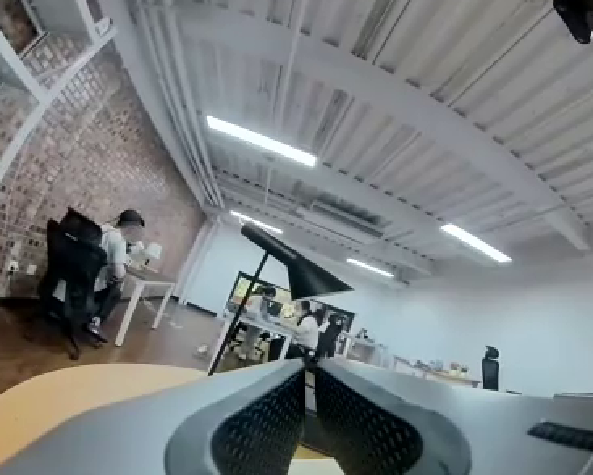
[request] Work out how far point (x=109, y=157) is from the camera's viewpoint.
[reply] The depth of point (x=109, y=157) is 2.26 m.
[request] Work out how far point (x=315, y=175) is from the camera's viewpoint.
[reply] The depth of point (x=315, y=175) is 3.36 m.
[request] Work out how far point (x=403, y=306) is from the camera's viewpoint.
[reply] The depth of point (x=403, y=306) is 5.19 m.
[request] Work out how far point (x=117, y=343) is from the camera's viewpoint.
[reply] The depth of point (x=117, y=343) is 2.07 m.
